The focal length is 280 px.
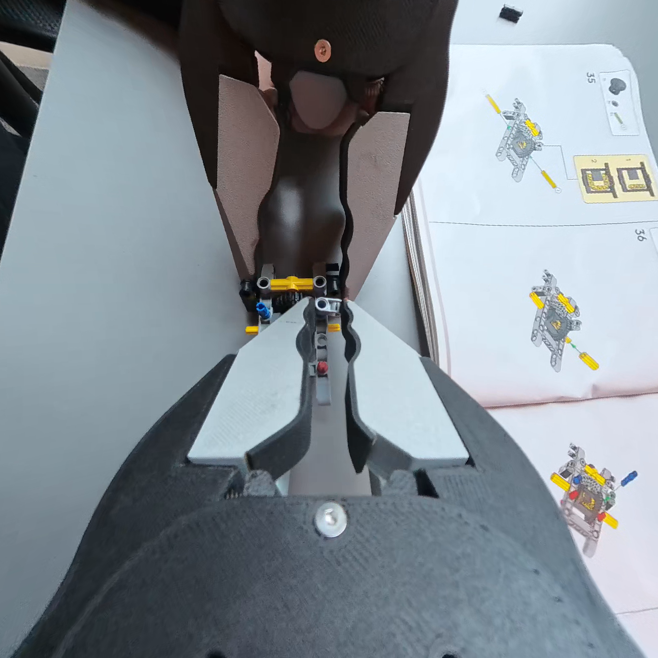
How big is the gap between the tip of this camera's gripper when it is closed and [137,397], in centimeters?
12.5

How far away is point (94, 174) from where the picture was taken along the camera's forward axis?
0.583ft

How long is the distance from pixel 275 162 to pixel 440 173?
12.8 cm

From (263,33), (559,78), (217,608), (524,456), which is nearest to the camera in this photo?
(217,608)

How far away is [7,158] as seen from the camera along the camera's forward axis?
18.8 centimetres

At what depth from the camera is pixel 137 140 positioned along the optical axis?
183 millimetres

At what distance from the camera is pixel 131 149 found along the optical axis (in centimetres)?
18.2

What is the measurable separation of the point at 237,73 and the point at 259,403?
12.0 cm

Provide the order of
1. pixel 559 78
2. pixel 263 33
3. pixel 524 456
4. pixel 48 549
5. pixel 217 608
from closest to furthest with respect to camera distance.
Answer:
pixel 217 608
pixel 524 456
pixel 263 33
pixel 48 549
pixel 559 78

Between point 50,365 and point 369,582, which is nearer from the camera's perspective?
point 369,582

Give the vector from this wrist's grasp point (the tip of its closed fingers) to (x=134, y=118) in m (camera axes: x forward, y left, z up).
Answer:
(0.032, 0.130, 0.127)

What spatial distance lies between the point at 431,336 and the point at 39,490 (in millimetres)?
238

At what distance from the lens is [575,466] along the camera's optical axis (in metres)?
0.173

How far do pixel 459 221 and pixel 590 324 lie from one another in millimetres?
108

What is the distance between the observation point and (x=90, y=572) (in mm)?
46

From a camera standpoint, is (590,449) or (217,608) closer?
(217,608)

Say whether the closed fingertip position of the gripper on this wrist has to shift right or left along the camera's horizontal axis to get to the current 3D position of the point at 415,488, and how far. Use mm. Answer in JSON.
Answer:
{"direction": "right", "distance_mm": 18}

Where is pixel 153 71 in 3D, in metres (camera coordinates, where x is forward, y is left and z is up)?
(0.190, 0.121, 0.177)

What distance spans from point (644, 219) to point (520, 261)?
10.3cm

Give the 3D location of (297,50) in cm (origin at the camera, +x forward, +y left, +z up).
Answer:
(9.7, 1.1, 9.8)

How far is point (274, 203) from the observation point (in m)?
0.185

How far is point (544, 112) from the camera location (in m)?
0.207

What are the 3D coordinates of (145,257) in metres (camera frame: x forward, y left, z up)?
(0.174, 0.115, 0.045)

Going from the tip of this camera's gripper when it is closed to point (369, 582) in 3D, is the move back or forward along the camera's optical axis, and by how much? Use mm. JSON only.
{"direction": "back", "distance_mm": 110}

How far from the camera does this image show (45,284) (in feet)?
0.548

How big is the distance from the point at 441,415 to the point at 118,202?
22.1cm

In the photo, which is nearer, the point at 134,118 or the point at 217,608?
the point at 217,608
